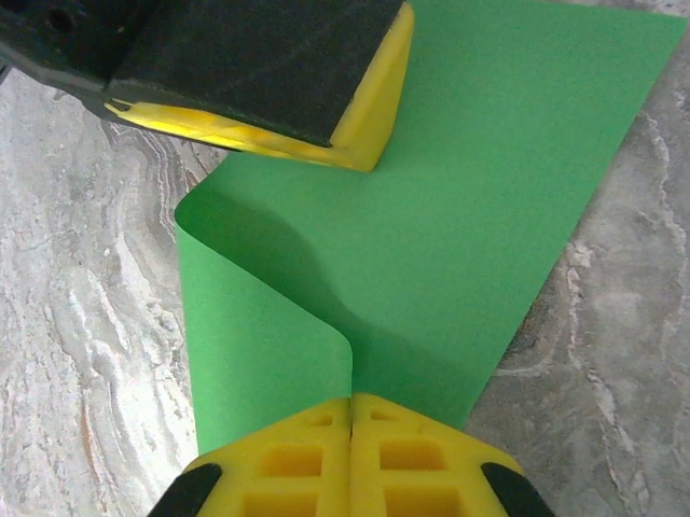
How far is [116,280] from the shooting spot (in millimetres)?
138

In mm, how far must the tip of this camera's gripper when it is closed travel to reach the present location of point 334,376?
14

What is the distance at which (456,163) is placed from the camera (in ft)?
0.356

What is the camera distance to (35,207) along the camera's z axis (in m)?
0.156

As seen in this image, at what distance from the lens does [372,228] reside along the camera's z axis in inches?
4.40

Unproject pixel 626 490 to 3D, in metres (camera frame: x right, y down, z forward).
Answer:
(0.059, 0.049, 0.088)

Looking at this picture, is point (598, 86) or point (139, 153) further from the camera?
point (139, 153)

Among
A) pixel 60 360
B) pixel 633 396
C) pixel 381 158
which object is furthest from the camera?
pixel 60 360

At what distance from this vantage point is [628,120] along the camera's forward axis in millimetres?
100

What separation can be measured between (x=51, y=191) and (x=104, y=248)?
0.037 metres

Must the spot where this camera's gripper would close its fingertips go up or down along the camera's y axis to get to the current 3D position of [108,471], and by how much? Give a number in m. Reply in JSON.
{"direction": "down", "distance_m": 0.029}

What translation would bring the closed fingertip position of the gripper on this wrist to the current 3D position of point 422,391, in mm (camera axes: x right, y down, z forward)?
(17, -3, 8)

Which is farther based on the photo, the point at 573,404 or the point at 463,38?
the point at 463,38

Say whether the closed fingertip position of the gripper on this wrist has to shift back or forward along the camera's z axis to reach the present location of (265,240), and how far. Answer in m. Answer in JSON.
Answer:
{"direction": "forward", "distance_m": 0.026}

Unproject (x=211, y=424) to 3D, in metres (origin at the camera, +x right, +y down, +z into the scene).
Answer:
(-0.037, 0.046, 0.115)

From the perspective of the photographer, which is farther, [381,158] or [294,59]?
[381,158]

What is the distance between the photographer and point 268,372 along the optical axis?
11.1 cm

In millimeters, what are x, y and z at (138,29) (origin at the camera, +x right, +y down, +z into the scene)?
(-30, -33, 60)

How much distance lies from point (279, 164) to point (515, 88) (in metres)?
0.067

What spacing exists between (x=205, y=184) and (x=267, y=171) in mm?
21

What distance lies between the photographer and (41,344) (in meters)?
0.143

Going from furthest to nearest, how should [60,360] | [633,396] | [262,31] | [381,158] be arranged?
[60,360], [381,158], [633,396], [262,31]

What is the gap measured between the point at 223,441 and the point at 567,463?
0.277 ft

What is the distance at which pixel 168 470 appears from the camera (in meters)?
0.120

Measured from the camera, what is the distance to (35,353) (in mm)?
143

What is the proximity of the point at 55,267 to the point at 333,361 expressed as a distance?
0.110 metres

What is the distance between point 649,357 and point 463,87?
0.259ft
